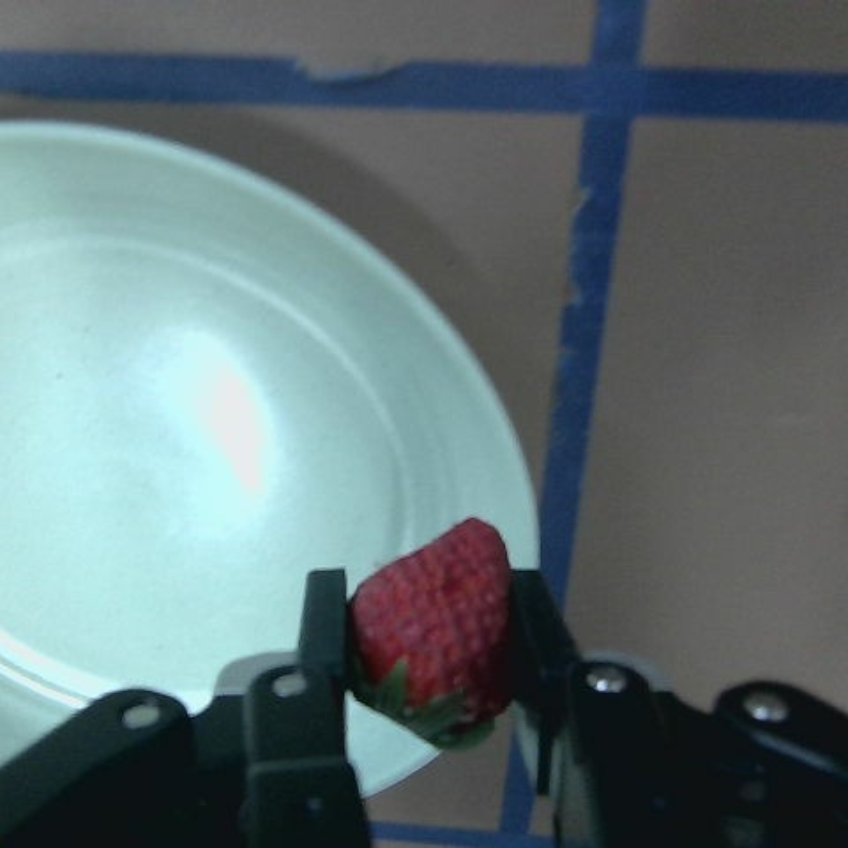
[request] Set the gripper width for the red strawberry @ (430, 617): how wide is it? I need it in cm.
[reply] 2.5
